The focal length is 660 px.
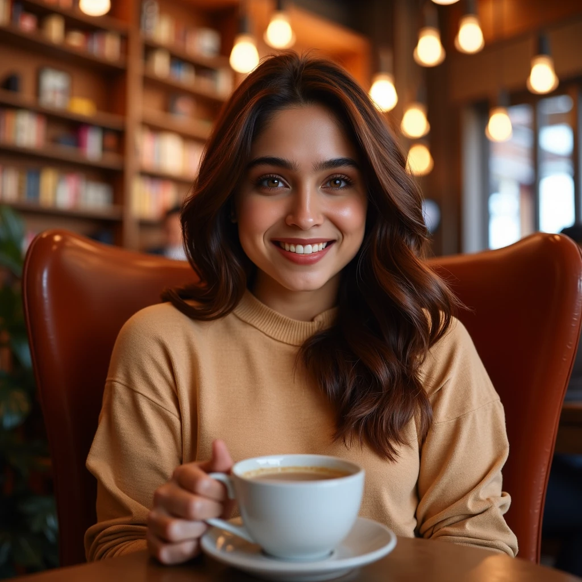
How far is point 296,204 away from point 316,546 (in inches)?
27.5

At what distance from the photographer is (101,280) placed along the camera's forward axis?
4.43 feet

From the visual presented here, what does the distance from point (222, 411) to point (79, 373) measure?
328 mm

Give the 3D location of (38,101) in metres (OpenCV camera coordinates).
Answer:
(-1.71, -1.29, 4.51)

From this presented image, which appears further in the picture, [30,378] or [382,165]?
[30,378]

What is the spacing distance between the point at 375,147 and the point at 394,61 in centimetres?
500

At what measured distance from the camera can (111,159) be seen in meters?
4.82

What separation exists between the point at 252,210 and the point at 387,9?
5.86 meters

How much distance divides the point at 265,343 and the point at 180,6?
493cm

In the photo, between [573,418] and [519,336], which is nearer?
[519,336]

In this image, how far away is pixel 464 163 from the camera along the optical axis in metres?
5.92

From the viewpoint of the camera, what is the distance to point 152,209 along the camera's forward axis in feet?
17.0

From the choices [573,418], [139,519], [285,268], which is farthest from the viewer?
[573,418]

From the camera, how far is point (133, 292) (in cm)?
141

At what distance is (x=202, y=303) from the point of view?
4.18 feet

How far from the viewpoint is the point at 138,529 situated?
3.24 ft

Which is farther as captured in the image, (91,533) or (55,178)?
(55,178)

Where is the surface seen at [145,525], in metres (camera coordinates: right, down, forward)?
(-0.22, 0.35, 1.00)

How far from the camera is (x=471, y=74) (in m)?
5.76

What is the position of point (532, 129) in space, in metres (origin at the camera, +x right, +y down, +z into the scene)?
(2.00, -1.33, 5.49)

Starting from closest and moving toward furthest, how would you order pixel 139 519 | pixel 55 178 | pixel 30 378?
1. pixel 139 519
2. pixel 30 378
3. pixel 55 178

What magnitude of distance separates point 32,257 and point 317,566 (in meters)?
0.92

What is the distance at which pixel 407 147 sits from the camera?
20.6 ft
